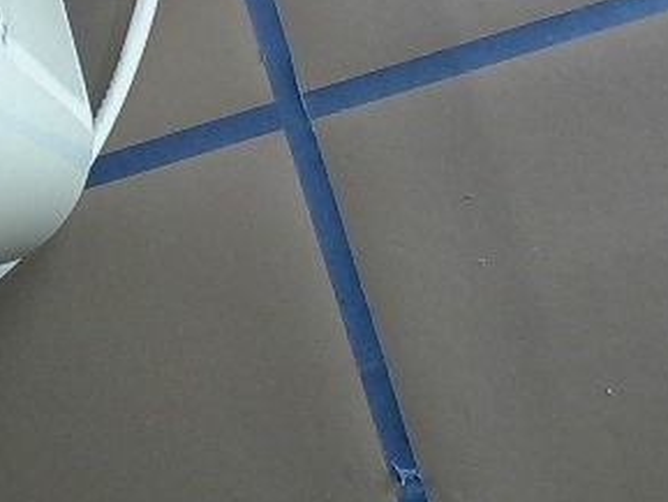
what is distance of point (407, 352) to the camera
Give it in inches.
14.8 inches
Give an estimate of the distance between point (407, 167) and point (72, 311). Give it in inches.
4.9 inches
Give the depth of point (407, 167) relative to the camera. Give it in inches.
14.7 inches
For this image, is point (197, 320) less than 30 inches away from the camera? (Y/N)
Y
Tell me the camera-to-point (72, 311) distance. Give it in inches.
14.4 inches
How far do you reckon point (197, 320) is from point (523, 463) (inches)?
4.9 inches
